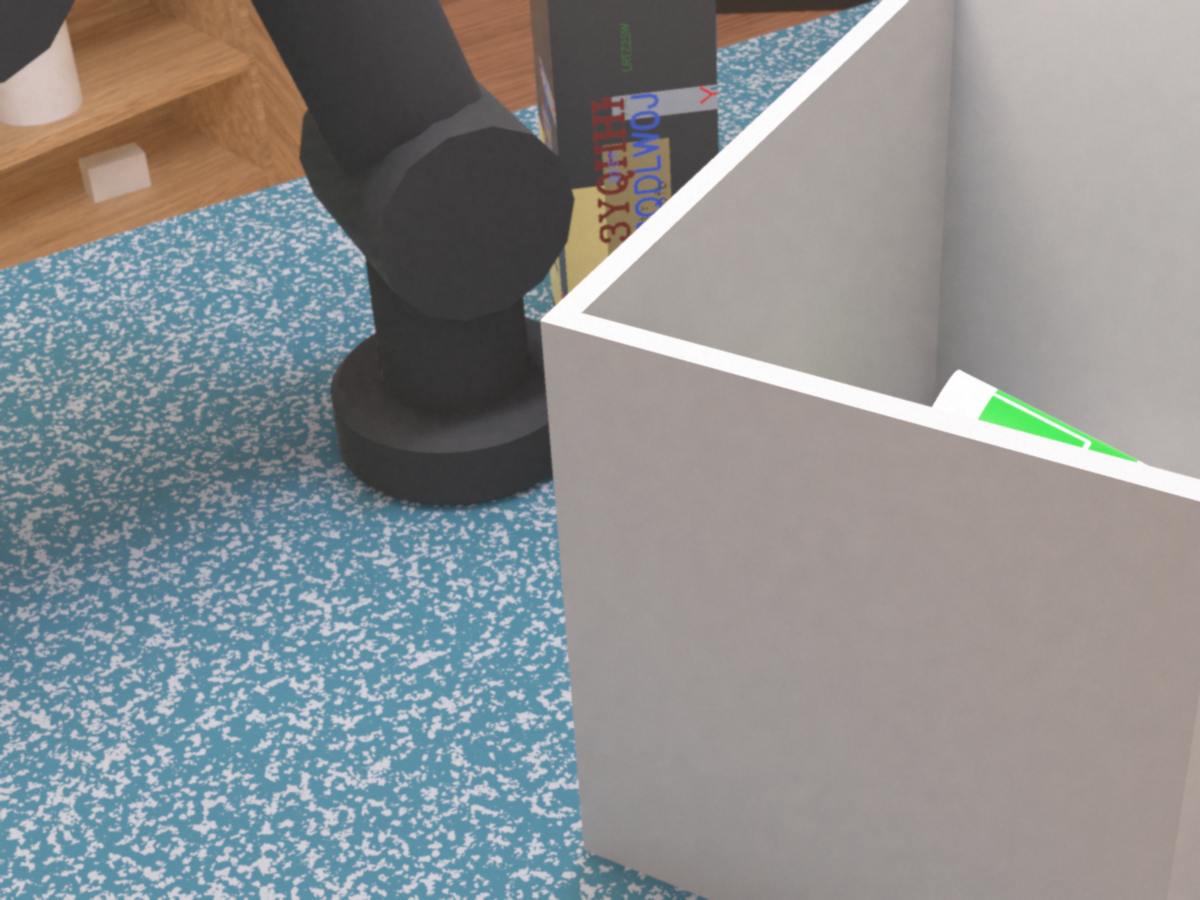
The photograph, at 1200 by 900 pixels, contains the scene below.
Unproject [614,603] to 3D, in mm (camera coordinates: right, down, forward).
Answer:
(5, 48, 651)

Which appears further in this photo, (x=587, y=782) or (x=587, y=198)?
(x=587, y=198)

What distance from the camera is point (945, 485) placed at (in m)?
0.557

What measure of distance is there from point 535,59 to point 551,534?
0.220m

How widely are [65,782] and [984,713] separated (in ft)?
1.174

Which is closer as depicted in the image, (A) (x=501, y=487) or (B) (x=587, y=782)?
(B) (x=587, y=782)

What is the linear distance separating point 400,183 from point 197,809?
247 millimetres

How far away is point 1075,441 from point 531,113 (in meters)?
0.557

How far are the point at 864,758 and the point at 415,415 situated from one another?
12.71 inches

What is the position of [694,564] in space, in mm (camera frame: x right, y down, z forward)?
(28, 34, 623)

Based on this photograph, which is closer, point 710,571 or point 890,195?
point 710,571

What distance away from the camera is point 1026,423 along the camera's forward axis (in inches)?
27.85

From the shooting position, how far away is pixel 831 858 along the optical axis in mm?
664

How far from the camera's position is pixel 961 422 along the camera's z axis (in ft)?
1.803

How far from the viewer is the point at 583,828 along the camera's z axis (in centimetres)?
72.4

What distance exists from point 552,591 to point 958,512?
0.311 metres

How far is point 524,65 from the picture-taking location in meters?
3.075

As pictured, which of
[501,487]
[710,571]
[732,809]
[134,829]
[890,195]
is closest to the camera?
[710,571]

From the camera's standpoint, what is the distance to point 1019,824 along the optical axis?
612 mm

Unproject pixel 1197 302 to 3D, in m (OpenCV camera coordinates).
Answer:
(0.237, -0.058, 0.825)

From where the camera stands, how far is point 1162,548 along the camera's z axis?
1.742 feet

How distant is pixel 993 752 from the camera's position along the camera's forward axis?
1.973 feet

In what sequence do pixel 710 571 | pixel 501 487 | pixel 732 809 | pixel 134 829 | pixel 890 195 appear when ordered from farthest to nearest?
pixel 501 487 > pixel 890 195 > pixel 134 829 > pixel 732 809 > pixel 710 571
